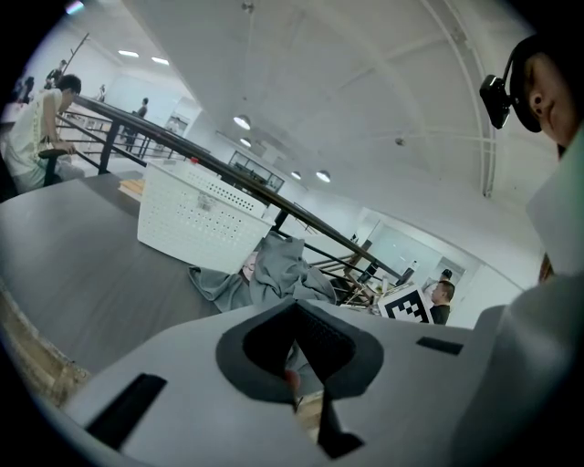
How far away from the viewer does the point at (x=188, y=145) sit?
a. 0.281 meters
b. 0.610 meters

b

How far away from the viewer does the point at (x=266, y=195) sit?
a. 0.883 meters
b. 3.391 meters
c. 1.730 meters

a

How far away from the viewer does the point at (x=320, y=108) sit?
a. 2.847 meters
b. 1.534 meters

a

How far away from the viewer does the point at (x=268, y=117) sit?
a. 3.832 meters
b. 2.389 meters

a

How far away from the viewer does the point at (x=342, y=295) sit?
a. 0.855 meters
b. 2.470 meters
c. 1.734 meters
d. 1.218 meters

c

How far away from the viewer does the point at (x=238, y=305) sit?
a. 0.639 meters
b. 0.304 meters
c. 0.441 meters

b

